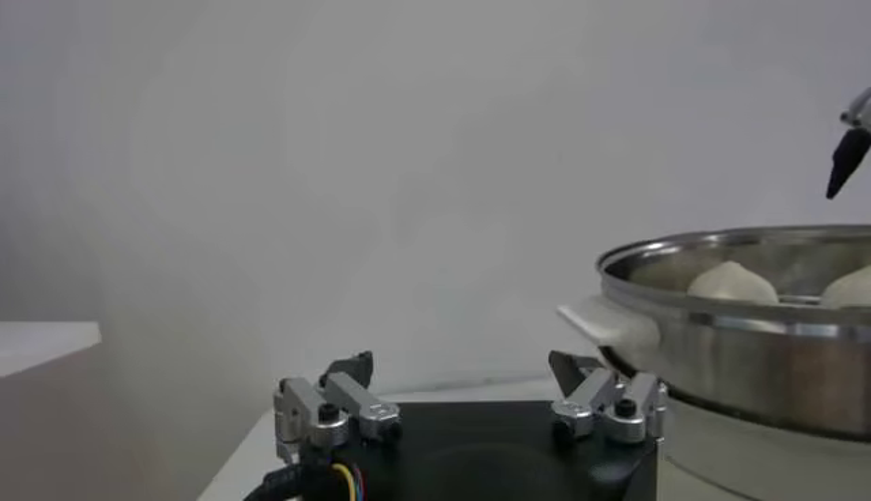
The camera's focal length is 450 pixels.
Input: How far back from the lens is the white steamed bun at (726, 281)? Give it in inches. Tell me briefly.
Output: Approximately 16.1 inches.
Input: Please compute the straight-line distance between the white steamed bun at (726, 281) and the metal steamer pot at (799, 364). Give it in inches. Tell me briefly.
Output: Looks like 7.5 inches.
